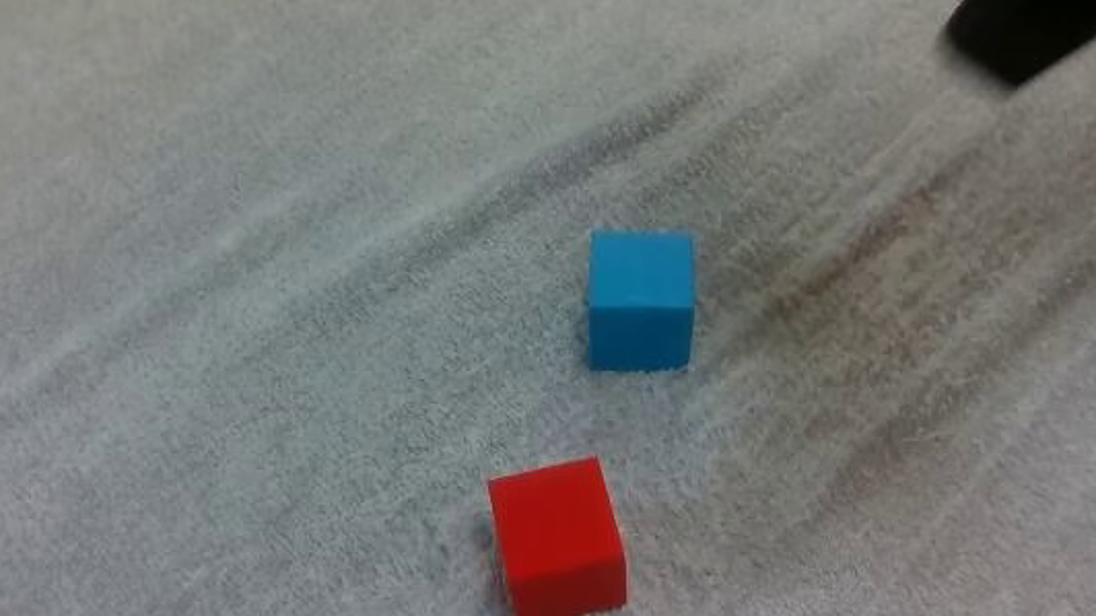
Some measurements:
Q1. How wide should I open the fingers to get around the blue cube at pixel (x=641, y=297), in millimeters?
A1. 38 mm

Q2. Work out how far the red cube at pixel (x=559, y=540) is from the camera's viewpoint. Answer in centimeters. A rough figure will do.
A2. 39 cm

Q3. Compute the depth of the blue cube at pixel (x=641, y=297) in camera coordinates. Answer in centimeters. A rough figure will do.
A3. 45 cm

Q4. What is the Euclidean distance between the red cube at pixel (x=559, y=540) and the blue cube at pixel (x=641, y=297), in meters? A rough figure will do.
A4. 0.10 m

